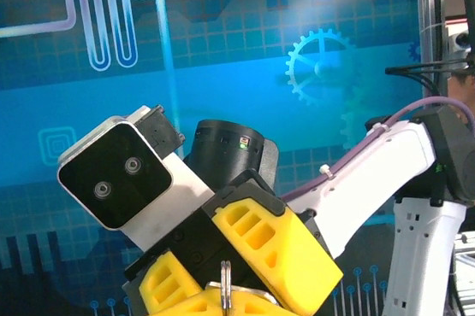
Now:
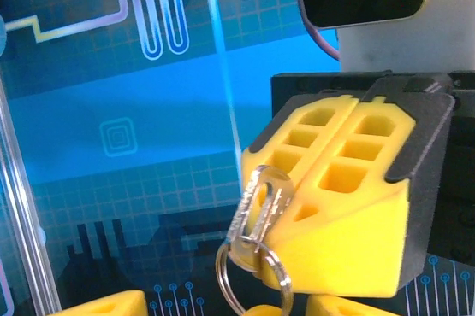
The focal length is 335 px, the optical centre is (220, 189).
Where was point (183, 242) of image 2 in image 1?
[123, 255]
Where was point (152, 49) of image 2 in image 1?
[100, 60]
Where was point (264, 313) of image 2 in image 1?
moved
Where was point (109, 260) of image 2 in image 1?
[42, 275]
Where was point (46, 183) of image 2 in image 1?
out of view
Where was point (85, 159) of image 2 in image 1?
[19, 167]
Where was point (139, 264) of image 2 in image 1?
[74, 279]
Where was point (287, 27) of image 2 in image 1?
[233, 52]
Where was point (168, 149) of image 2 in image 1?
hidden
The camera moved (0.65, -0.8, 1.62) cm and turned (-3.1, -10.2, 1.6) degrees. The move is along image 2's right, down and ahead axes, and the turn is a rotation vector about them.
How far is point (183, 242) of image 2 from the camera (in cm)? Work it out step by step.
Same point in image 1: (123, 255)
Lens distortion: small
With the camera's turn undone = (123, 255) rotated by (3.1, 10.2, -1.6) degrees = (187, 236)
Parallax in y = 236 - 242 = -6 px, too small to triangulate
Depth by eye ≈ 71.5 cm
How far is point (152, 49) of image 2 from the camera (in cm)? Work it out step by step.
Same point in image 1: (100, 60)
Lens distortion: small
With the camera's turn undone = (100, 60) rotated by (3.1, 10.2, -1.6) degrees = (158, 48)
Parallax in x = 158 - 152 = 6 px, too small to triangulate
Depth by eye ≈ 65.3 cm
